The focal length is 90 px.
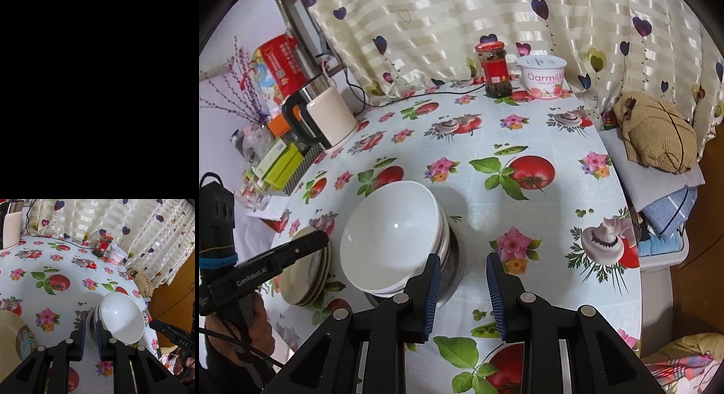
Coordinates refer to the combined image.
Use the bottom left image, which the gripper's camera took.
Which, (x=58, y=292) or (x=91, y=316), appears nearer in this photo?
(x=91, y=316)

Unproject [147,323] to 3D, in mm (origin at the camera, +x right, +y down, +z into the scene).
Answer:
(216, 112, 339)

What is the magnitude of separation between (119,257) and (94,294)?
0.320 m

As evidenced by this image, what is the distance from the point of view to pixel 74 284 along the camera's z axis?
0.276m

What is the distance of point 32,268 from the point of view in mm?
233

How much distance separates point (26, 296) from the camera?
0.586 ft

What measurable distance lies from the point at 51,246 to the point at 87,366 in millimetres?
480

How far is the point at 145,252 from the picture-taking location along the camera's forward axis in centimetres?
60.0

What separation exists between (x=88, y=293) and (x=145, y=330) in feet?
0.851

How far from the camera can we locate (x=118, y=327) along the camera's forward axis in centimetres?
18.2

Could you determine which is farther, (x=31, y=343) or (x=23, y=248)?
(x=23, y=248)

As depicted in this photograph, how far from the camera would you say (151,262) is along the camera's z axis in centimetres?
78.1

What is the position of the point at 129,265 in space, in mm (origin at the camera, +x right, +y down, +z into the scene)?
(277, -265, 726)

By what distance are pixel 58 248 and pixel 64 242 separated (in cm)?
9.6

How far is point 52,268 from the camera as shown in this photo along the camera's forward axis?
27.3 centimetres

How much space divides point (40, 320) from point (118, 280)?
0.357 m

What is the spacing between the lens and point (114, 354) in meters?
0.064

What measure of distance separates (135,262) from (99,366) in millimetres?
759

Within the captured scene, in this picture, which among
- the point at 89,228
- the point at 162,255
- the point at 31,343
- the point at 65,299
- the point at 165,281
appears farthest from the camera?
the point at 165,281

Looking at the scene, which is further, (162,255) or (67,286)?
(162,255)

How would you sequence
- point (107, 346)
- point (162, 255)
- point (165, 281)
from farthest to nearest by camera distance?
point (165, 281)
point (162, 255)
point (107, 346)

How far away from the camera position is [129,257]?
674 mm

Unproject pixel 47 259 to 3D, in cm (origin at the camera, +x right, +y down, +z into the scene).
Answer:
(-18.3, -14.2, 28.8)
